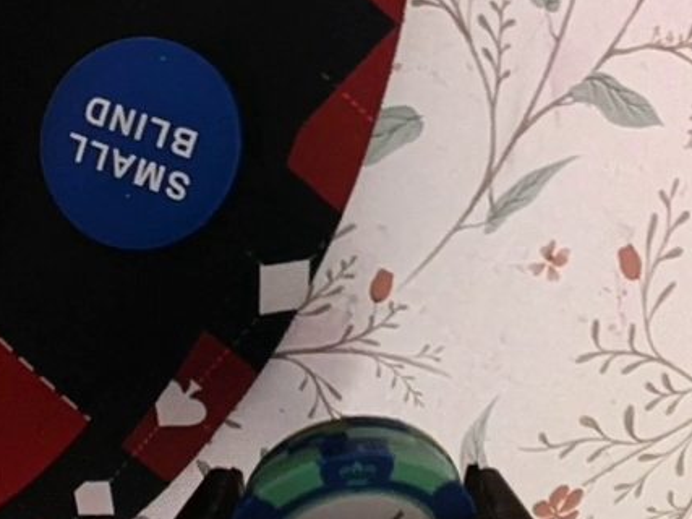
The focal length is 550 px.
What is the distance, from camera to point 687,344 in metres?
0.147

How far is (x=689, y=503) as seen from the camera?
0.527 ft

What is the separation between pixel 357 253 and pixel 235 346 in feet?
0.121

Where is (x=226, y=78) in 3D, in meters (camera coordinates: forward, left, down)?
(0.118, 0.027, -0.040)

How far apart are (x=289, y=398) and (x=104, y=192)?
0.067m

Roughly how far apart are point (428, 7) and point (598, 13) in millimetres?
48

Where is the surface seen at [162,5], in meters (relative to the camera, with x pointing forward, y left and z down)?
(0.113, 0.043, -0.058)

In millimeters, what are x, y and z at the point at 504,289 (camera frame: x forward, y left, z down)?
(137, -40, 8)

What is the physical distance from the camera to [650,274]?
0.462ft

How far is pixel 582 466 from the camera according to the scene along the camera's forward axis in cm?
15.1

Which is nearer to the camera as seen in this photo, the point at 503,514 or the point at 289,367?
the point at 503,514

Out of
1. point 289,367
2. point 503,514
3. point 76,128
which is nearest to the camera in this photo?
point 503,514

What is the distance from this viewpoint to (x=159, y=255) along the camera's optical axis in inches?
4.90

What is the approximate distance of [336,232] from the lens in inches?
5.05

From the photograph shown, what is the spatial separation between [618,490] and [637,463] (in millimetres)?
11

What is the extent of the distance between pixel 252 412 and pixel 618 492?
119 mm

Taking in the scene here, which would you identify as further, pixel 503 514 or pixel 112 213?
pixel 112 213

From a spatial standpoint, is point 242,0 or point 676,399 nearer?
point 242,0

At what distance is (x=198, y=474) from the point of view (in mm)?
141

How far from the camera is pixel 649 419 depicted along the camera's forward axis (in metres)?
0.150

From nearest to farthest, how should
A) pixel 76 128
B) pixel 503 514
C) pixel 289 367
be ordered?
1. pixel 503 514
2. pixel 76 128
3. pixel 289 367

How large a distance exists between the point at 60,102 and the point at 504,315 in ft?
0.396

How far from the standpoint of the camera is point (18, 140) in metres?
0.116
